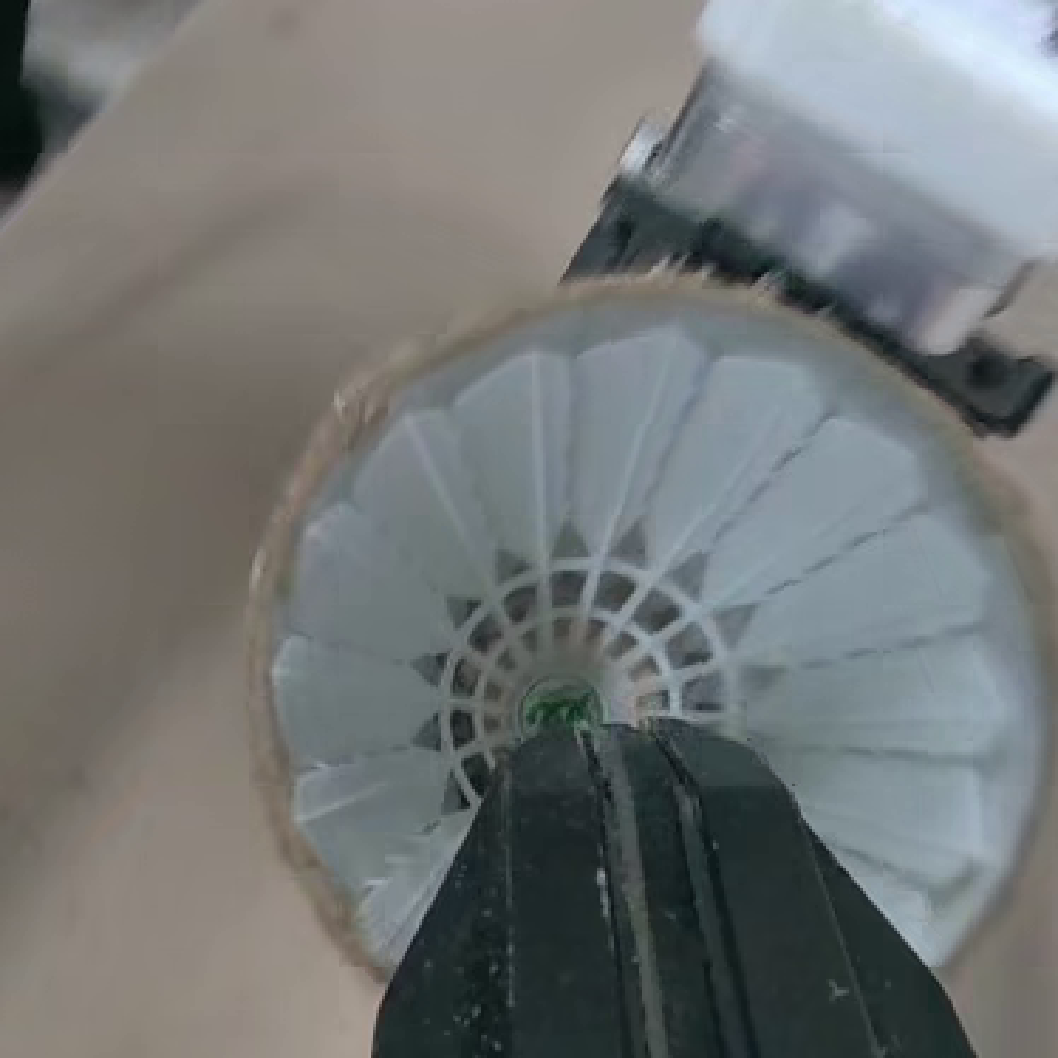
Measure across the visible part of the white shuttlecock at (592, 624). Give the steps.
Real size ≈ 7.6 cm
Edges: (247, 632), (1050, 615)
Apparent size = √((1050 - 247)² + (632 - 615)²) = 803 px
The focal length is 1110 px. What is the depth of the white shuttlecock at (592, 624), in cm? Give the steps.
Distance = focal length · real size / apparent size = 1110 · 7.6 / 803 = 10.5 cm
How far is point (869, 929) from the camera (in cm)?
6.7
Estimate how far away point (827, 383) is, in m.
0.10
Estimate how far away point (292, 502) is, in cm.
10.4
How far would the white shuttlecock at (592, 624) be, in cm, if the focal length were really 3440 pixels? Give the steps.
Distance = focal length · real size / apparent size = 3440 · 7.6 / 803 = 32.6 cm
